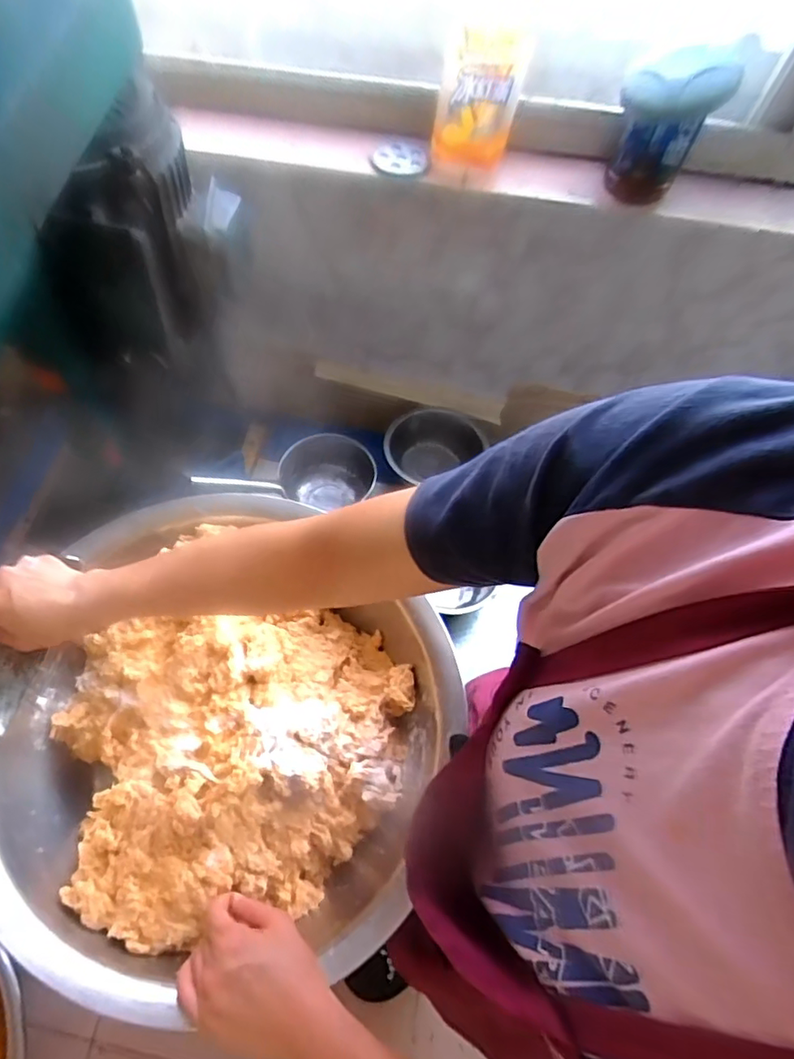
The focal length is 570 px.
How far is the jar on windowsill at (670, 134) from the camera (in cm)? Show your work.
Edge pixels: (723, 49), (617, 200)
Physical size ≈ 23.6 cm
Apparent size = √((723 − 617)² + (200 − 49)²) = 184 px
Depth = focal length × physical size / apparent size = 570 × 23.6 / 184 = 73.1 cm
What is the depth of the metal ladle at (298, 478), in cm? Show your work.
Edge pixels: (192, 488), (362, 443)
Physical size ≈ 30.2 cm
Apparent size = √((362 − 192)² + (488 − 443)²) = 176 px
Depth = focal length × physical size / apparent size = 570 × 30.2 / 176 = 97.8 cm
